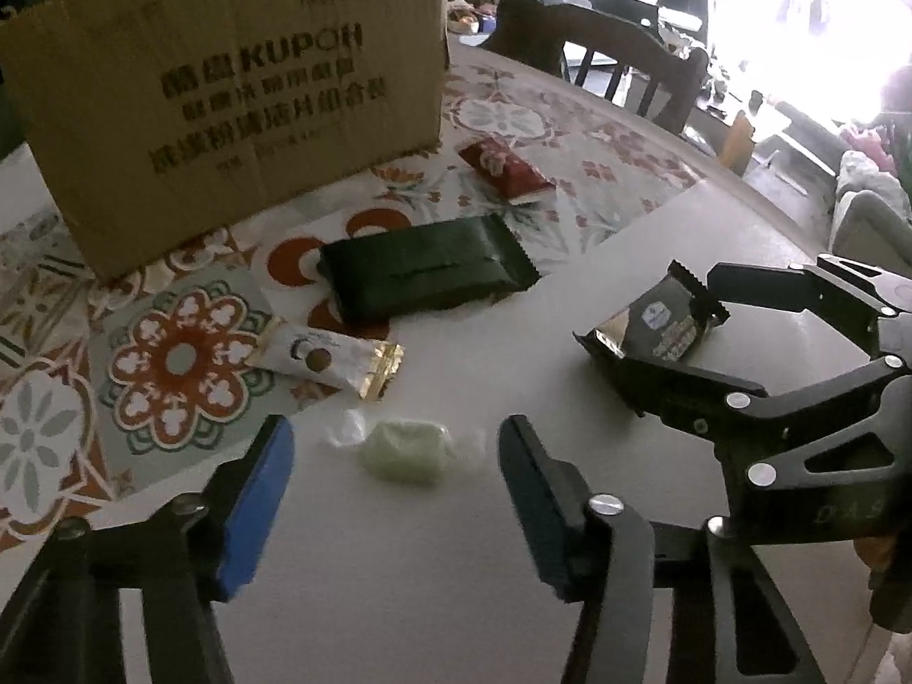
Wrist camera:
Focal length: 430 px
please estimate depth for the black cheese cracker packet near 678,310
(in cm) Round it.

The depth is 16 centimeters.

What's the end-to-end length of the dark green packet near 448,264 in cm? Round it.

Looks like 9 centimeters.

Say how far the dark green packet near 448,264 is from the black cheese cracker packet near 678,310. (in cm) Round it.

I get 11 centimeters.

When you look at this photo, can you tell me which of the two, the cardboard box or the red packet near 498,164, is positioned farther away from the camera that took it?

The red packet is the more distant one.

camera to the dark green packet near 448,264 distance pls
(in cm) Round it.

The dark green packet near 448,264 sits about 18 centimeters away.

